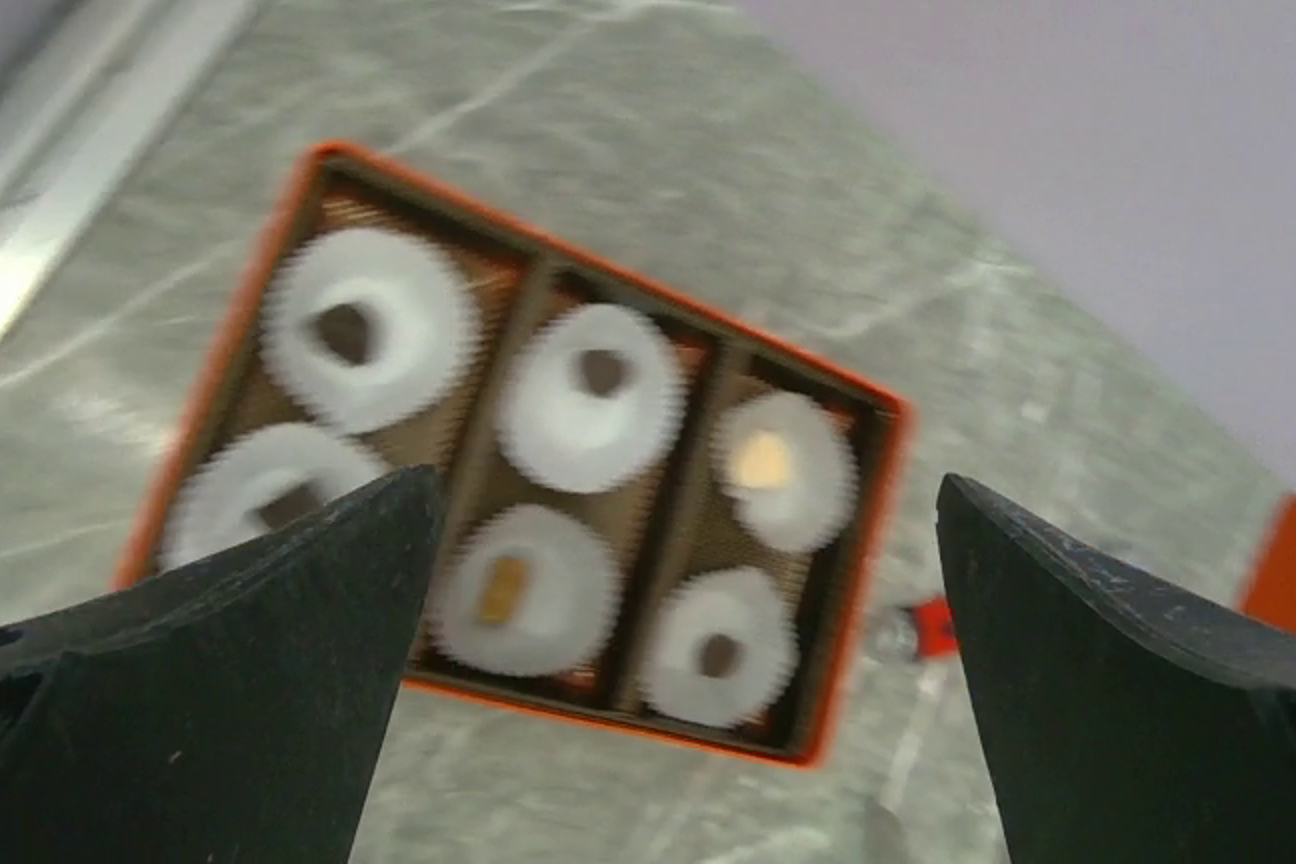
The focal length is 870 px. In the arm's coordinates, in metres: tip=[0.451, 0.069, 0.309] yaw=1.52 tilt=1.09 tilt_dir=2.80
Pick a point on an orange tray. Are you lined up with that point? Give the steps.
Orange tray: at (663, 519)
Spot straight below the gripper: (406, 494)
Error right in the picture ≈ 0.117 m
Error up in the picture ≈ -0.010 m
Picture right, in the arm's axes = (cos(yaw), sin(yaw)) = (cos(1.52), sin(1.52)) = (0.051, 0.999)
Picture up, in the arm's axes = (-sin(yaw), cos(yaw)) = (-0.999, 0.051)
Move = error right * picture right + error up * picture up = 0.117 * (0.051, 0.999) + (-0.010) * (-0.999, 0.051) = (0.016, 0.116) m
New position = tip + move = (0.451, 0.069) + (0.016, 0.116) = (0.467, 0.185) m
Distance to move = sqrt(0.016^2 + 0.116^2) = 0.117 m
Lined up (within 0.02 m)? 0.117 >= 0.02, so no
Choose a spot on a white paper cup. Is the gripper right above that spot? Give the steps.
White paper cup: at (373, 333)
Spot straight below the gripper: (406, 494)
Error right in the picture ≈ -0.022 m
Error up in the picture ≈ 0.070 m
Picture right, in the arm's axes = (cos(yaw), sin(yaw)) = (cos(1.52), sin(1.52)) = (0.051, 0.999)
Picture up, in the arm's axes = (-sin(yaw), cos(yaw)) = (-0.999, 0.051)
Move = error right * picture right + error up * picture up = -0.022 * (0.051, 0.999) + 0.070 * (-0.999, 0.051) = (-0.071, -0.018) m
New position = tip + move = (0.451, 0.069) + (-0.071, -0.018) = (0.380, 0.051) m
Distance to move = sqrt((-0.071)^2 + (-0.018)^2) = 0.073 m
Lined up (within 0.02 m)? 0.073 >= 0.02, so no
